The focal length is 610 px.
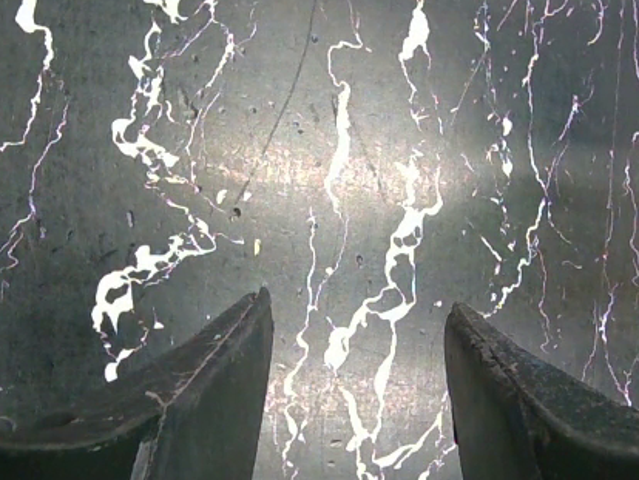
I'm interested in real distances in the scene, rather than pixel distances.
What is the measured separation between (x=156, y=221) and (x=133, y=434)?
0.705 feet

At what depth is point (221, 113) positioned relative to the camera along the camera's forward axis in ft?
0.92

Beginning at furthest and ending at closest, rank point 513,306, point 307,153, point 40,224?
1. point 513,306
2. point 307,153
3. point 40,224

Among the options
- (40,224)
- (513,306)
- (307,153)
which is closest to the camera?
(40,224)

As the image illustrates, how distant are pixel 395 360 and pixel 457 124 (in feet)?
0.41

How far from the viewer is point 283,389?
0.956ft

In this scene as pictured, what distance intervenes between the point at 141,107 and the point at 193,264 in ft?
0.24

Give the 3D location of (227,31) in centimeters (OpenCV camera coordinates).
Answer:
(-4.2, -9.6, 28.1)

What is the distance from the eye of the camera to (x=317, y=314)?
0.966 ft

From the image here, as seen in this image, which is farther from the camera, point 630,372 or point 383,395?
point 630,372

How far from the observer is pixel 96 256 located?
0.27 metres

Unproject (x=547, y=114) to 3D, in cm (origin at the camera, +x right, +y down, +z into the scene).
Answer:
(12.5, -6.8, 32.2)

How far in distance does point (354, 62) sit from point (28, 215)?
163 mm

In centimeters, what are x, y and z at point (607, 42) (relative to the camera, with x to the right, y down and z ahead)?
(16.4, -11.2, 33.1)

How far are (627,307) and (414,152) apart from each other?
0.518 ft

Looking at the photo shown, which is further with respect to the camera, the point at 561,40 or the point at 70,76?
the point at 561,40

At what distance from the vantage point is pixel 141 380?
0.311 ft

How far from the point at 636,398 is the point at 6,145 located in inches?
13.87

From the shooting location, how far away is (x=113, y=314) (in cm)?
27.3

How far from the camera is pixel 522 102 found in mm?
318

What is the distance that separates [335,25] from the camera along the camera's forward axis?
0.963ft

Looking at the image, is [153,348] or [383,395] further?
[383,395]

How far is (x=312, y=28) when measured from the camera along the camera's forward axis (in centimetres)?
29.1
